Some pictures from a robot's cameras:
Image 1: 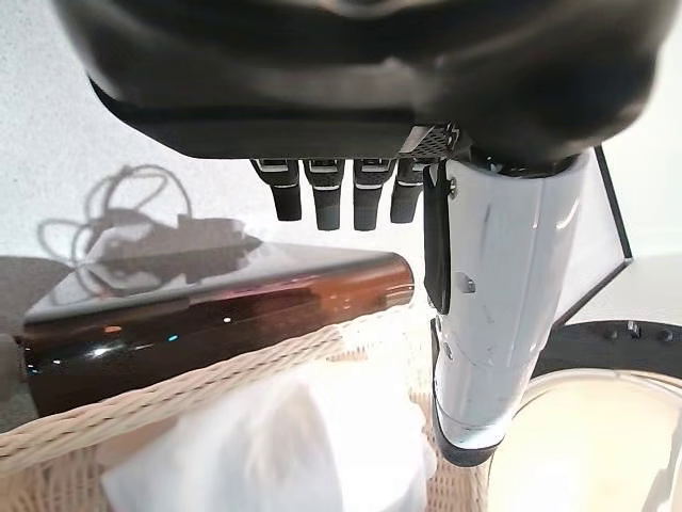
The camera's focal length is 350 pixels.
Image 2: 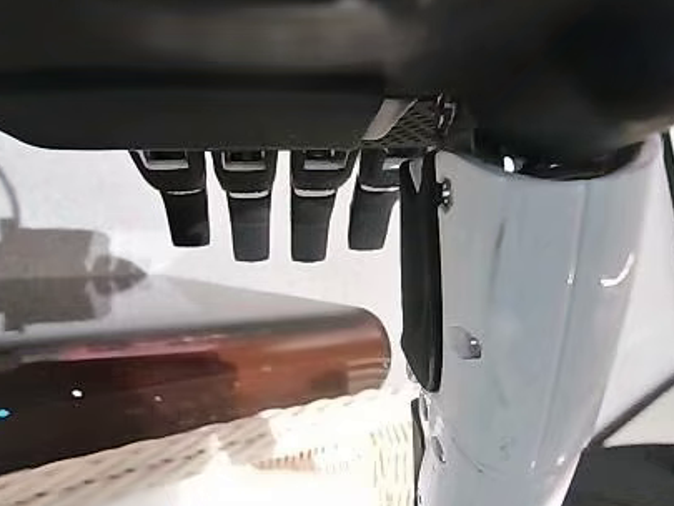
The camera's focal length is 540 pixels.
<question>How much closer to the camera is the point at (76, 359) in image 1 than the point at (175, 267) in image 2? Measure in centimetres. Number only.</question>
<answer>39.3</answer>
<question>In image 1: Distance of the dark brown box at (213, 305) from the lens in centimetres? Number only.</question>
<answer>21.3</answer>
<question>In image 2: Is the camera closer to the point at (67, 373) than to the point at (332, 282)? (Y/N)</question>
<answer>Y</answer>
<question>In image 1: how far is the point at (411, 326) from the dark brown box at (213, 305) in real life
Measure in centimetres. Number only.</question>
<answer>12.5</answer>
